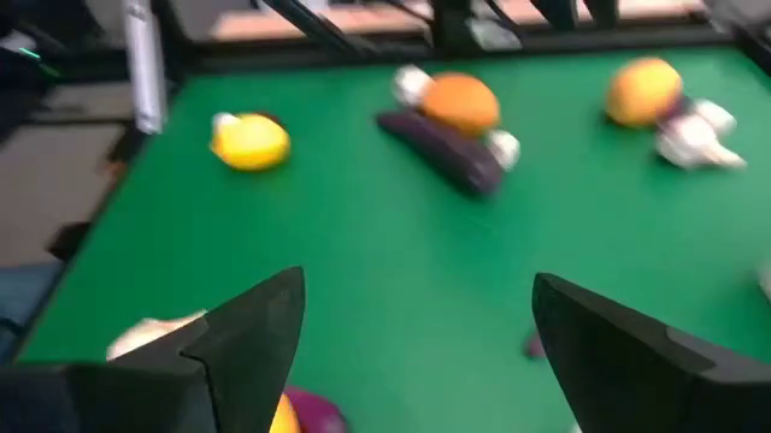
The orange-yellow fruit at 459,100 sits 0.38 metres from the camera.
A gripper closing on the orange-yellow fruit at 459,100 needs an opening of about 0.05 metres.
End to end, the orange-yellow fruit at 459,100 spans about 0.08 metres.
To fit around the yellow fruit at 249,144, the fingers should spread 0.07 metres.
